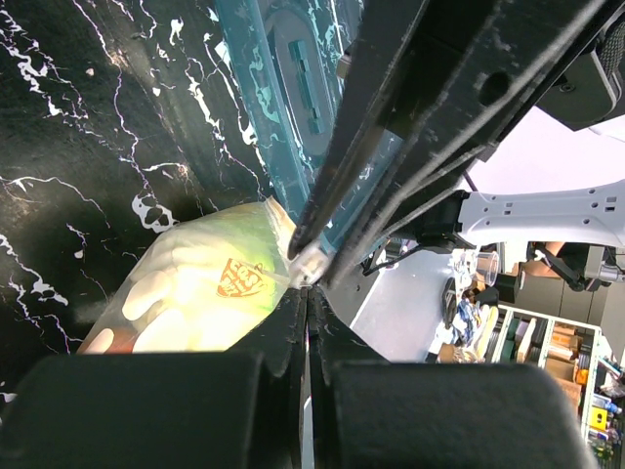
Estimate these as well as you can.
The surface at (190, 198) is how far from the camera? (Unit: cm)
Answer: Roughly 33.6 cm.
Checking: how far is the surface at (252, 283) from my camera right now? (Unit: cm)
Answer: Roughly 20.7 cm.
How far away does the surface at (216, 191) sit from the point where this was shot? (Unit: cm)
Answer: Roughly 35.6 cm.
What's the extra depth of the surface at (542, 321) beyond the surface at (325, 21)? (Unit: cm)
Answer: Roughly 348.5 cm.
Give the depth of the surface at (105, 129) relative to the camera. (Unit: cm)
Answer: Roughly 27.0 cm.
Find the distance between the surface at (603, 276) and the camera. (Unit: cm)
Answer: Roughly 96.0 cm.
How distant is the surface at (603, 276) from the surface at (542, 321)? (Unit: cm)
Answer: Roughly 348.6 cm.
